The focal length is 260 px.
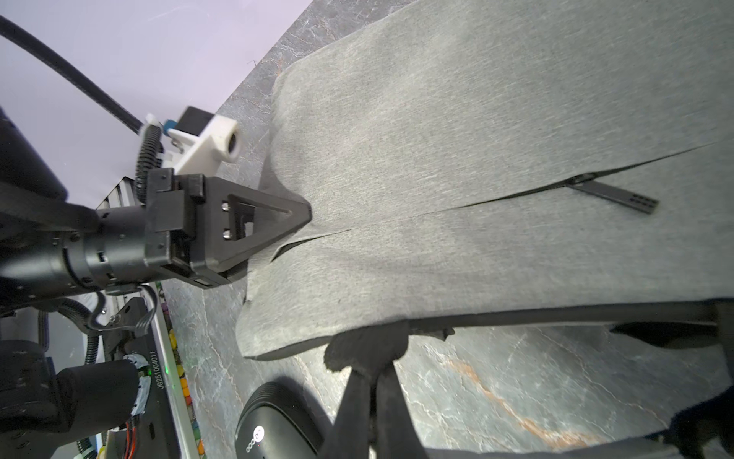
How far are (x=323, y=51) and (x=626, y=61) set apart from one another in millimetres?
240

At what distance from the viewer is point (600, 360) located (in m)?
0.158

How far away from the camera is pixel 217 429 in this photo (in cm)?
24.7

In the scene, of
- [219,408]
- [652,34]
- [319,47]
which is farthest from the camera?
[319,47]

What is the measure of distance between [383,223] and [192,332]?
0.869 feet

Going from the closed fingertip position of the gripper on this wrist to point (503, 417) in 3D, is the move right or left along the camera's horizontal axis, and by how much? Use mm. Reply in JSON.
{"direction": "right", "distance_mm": 89}

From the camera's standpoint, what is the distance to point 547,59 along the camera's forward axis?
0.533 ft

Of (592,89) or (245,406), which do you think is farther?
(245,406)

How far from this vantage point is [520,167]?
0.146 meters

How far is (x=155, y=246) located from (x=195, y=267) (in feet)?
0.075

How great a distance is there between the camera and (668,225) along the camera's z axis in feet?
0.357

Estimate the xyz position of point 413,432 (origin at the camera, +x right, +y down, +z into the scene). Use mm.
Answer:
(11, 45, 61)

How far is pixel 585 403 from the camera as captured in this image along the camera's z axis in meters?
0.155

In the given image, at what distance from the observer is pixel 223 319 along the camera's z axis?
277 millimetres

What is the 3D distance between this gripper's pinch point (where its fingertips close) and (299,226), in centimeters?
11.5

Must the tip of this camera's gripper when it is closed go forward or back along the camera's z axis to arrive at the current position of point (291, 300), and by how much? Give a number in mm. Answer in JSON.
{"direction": "forward", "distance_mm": 59}

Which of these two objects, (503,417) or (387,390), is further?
(503,417)

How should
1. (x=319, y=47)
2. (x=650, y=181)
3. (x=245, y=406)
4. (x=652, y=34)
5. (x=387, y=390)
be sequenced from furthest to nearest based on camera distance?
1. (x=319, y=47)
2. (x=245, y=406)
3. (x=652, y=34)
4. (x=650, y=181)
5. (x=387, y=390)

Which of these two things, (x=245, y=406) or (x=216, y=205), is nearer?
(x=216, y=205)

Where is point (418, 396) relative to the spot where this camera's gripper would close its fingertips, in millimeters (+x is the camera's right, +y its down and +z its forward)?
(38, 67, 94)

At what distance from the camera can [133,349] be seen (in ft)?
1.012

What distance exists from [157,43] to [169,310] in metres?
0.332

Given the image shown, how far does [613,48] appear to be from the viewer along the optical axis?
0.490 feet

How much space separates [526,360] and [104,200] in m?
0.621

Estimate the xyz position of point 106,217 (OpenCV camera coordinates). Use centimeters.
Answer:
(-17.5, -0.5, 17.3)

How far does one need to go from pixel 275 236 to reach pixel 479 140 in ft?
0.484

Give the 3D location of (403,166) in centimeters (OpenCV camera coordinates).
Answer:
(2.7, -4.0, 18.3)
